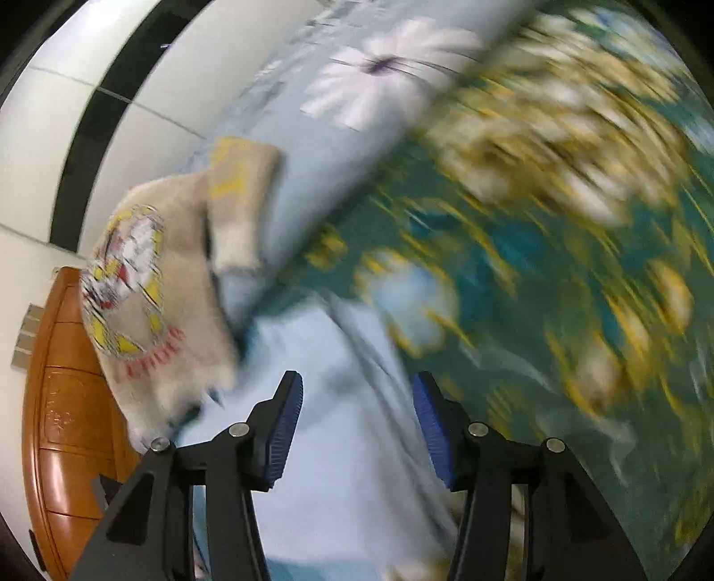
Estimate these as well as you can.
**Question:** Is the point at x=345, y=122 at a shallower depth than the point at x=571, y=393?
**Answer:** no

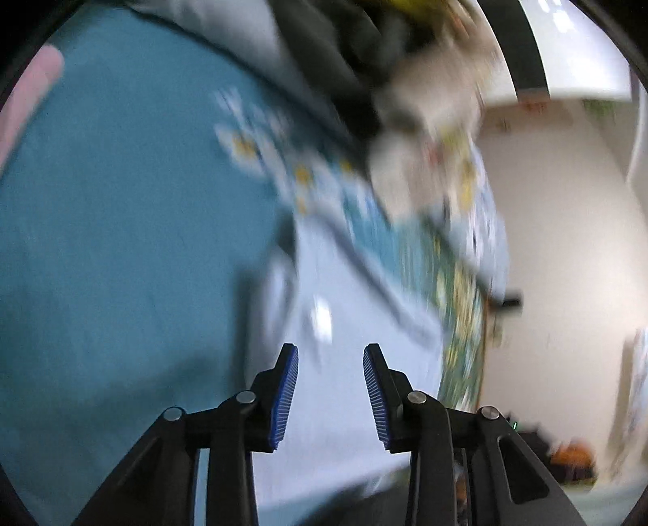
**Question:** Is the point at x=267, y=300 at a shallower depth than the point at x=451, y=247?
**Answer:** yes

